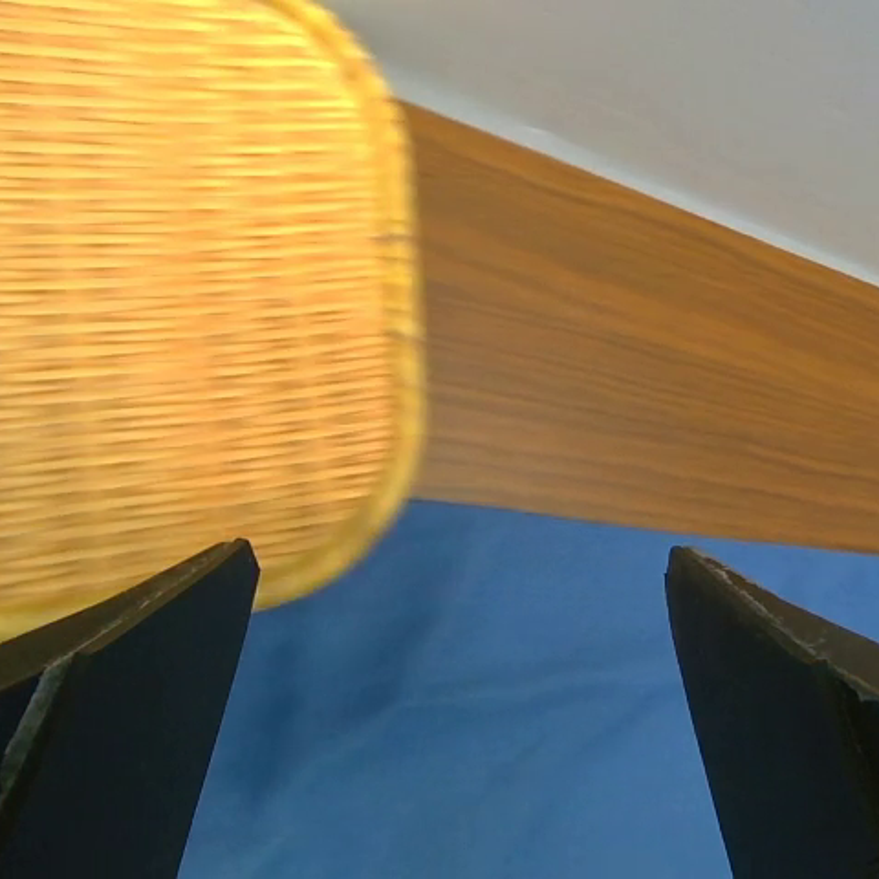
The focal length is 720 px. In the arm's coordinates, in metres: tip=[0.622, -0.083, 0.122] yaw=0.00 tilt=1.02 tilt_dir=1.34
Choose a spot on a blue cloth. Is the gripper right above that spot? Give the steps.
Blue cloth: pixel (467, 713)
Where the gripper would land: (369, 555)
Error right in the image ≈ 0.036 m
Error up in the image ≈ -0.053 m
Image right, in the arm's axes = (cos(yaw), sin(yaw)) = (cos(0.00), sin(0.00)) = (1.000, 0.000)
Image up, in the arm's axes = (-sin(yaw), cos(yaw)) = (0.000, 1.000)
Move = error right · image right + error up · image up = 0.036 · (1.000, 0.000) + (-0.053) · (0.000, 1.000) = (0.036, -0.053) m
New position = tip + move = (0.622, -0.083) + (0.036, -0.053) = (0.658, -0.136) m
Length of the move = √(0.036² + (-0.053)²) = 0.064 m
Lined up (within 0.02 m)? 0.064 ≥ 0.02, so no
